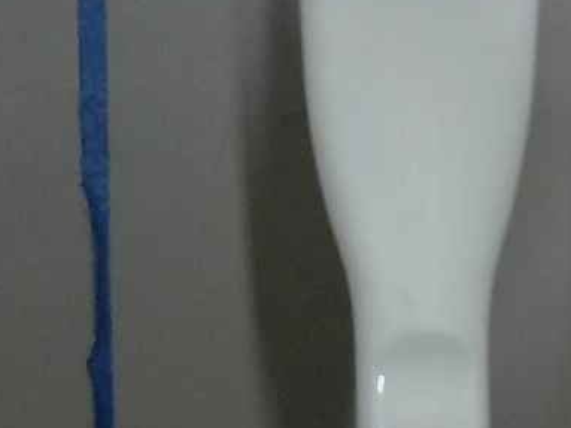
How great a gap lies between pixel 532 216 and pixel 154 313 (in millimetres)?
142

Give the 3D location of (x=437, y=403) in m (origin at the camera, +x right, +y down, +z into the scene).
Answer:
(0.033, 0.041, 0.148)

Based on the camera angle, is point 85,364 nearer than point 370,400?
No

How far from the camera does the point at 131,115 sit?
24.6cm

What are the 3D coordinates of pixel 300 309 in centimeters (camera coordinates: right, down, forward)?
(0.6, 3.5, 25.4)

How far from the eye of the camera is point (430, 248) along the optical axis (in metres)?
0.148

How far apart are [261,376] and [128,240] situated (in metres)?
0.069

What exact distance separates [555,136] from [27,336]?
0.203m

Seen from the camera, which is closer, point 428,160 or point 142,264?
point 428,160

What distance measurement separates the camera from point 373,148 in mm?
150

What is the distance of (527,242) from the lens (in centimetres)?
24.9

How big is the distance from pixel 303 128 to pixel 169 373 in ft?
0.331

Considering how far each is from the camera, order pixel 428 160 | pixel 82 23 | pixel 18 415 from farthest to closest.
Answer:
pixel 18 415 → pixel 82 23 → pixel 428 160

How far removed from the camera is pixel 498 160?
151 mm

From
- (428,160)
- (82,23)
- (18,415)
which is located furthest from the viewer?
(18,415)

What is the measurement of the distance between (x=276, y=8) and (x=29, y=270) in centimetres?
12.7

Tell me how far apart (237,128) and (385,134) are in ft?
0.344

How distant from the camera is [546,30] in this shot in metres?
0.238

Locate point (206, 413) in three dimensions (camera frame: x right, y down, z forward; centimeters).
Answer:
(-2.8, 7.3, 26.0)

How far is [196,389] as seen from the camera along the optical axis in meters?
0.259

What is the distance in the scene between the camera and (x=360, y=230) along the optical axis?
0.152m

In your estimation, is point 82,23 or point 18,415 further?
point 18,415

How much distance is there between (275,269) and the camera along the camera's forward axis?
0.253 m
